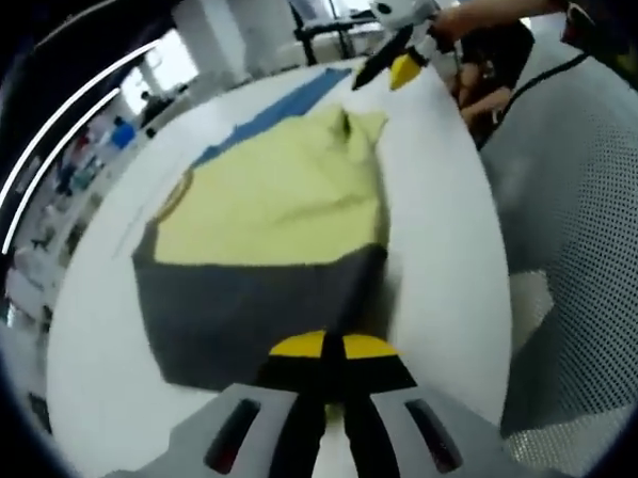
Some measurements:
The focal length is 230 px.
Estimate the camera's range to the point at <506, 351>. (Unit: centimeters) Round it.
10
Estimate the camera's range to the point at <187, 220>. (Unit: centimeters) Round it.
26
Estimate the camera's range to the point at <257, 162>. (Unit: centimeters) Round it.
28
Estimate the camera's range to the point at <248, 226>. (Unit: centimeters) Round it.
22
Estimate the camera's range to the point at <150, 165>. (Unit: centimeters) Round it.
52
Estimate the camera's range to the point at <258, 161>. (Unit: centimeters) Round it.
28
